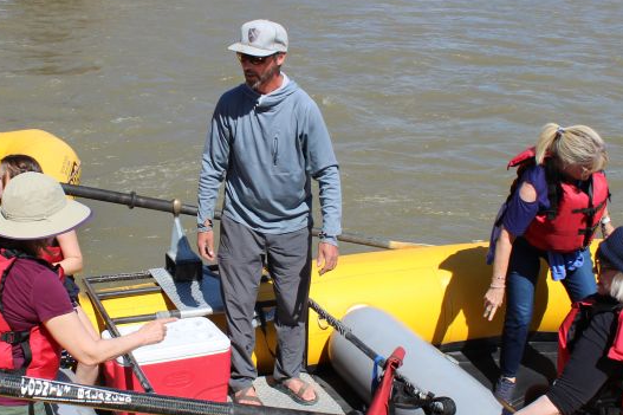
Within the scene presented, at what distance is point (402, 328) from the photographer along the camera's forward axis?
14.2 feet

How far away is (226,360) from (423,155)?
25.0 feet

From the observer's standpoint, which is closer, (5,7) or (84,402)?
(84,402)

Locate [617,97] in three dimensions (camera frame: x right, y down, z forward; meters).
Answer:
(4.70, -1.70, 13.88)

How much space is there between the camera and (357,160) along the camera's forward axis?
10.8m

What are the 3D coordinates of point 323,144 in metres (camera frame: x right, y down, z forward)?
(0.05, -0.25, 3.55)

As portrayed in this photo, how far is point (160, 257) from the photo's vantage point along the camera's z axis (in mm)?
7755

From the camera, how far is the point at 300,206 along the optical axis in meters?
3.66

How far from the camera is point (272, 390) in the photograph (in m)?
4.15

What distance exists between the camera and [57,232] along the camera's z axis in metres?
2.66

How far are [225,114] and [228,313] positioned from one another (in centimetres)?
89

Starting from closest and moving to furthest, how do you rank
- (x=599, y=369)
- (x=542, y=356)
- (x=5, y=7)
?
1. (x=599, y=369)
2. (x=542, y=356)
3. (x=5, y=7)

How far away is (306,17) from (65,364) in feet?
58.4

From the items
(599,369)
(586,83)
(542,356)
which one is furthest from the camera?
(586,83)

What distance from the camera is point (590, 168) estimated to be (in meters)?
3.86

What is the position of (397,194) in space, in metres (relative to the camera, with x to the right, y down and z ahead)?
(0.95, -0.14, 9.74)

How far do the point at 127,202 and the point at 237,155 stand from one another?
1240 millimetres

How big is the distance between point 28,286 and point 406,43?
15669mm

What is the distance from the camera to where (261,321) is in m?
4.30

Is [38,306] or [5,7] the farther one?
[5,7]

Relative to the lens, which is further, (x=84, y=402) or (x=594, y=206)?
(x=594, y=206)

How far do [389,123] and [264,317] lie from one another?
8.32 meters

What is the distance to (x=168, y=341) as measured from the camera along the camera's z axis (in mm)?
3672
